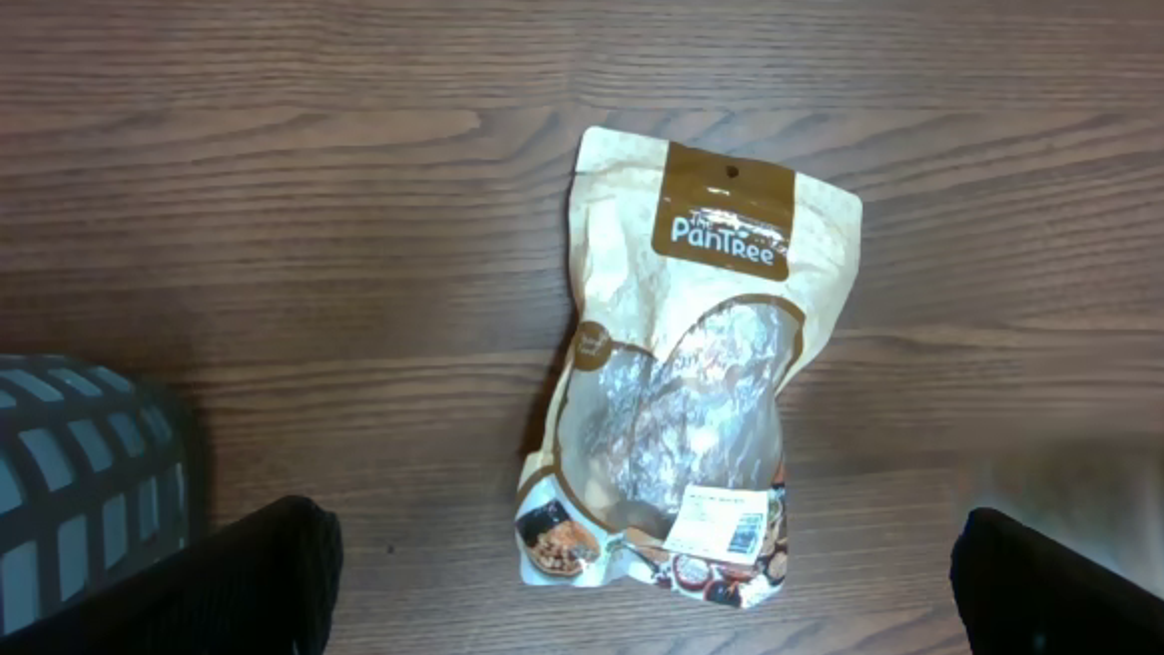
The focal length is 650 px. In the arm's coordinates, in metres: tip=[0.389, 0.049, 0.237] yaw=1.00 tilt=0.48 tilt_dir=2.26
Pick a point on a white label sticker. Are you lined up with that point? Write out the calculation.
White label sticker: at (715, 534)
Where the gripper would land: (570, 376)
Error right in the image ≈ 0.070 m
Error up in the image ≈ -0.076 m
Image right, in the arm's axes = (cos(yaw), sin(yaw)) = (cos(1.00), sin(1.00)) = (0.540, 0.841)
Image up, in the arm's axes = (-sin(yaw), cos(yaw)) = (-0.841, 0.540)
Move = error right × image right + error up × image up = 0.070 × (0.540, 0.841) + (-0.076) × (-0.841, 0.540) = (0.102, 0.018) m
New position = tip + move = (0.389, 0.049) + (0.102, 0.018) = (0.491, 0.067) m
Distance to move = √(0.102² + 0.018²) = 0.104 m
Lined up (within 0.02 m)? 0.104 ≥ 0.02, so no
